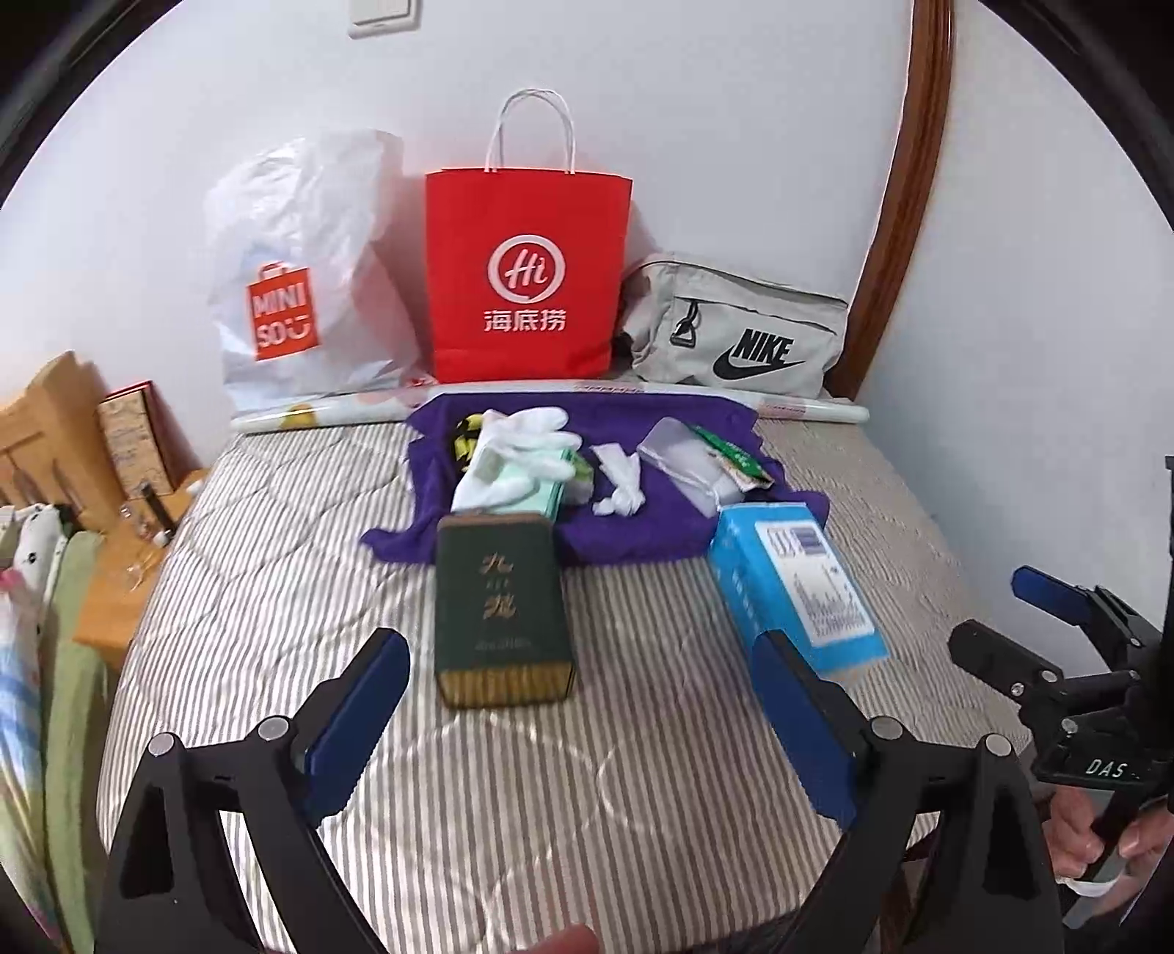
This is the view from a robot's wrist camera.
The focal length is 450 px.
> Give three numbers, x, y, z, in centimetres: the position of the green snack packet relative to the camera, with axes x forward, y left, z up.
(41.7, -14.2, 4.4)
